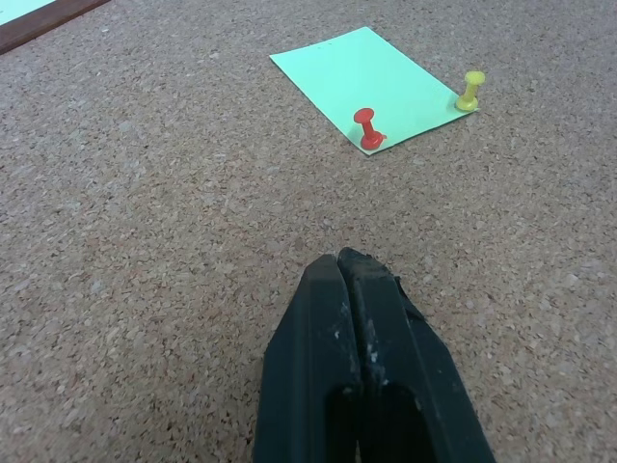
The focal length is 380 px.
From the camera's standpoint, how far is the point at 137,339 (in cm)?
9.5

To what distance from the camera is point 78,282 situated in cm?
10.4

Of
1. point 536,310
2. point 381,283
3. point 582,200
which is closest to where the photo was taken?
point 381,283

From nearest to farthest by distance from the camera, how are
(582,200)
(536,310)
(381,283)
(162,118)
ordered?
(381,283), (536,310), (582,200), (162,118)

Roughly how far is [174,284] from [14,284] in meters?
0.045

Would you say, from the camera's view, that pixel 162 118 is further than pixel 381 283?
Yes

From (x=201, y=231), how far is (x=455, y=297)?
0.075 metres

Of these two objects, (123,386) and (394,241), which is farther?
(394,241)

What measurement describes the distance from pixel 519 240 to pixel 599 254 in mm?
23

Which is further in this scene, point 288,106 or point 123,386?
point 288,106

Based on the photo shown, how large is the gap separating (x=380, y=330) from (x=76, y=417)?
7.3 centimetres

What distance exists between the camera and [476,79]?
0.435 feet

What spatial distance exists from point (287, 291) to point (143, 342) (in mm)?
39

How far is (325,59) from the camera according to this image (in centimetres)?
16.5

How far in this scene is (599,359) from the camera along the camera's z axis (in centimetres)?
9.3

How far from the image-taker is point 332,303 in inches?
2.80

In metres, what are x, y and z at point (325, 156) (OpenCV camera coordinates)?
(0.006, -0.026, 0.131)

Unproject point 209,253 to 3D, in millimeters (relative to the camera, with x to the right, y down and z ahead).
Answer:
(-28, 6, 109)

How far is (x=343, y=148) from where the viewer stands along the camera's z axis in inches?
5.27

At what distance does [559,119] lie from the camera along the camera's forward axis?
144mm

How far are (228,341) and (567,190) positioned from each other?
0.117 metres

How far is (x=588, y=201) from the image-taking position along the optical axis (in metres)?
0.121

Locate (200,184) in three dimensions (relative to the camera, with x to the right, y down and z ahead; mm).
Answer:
(-35, -16, 123)
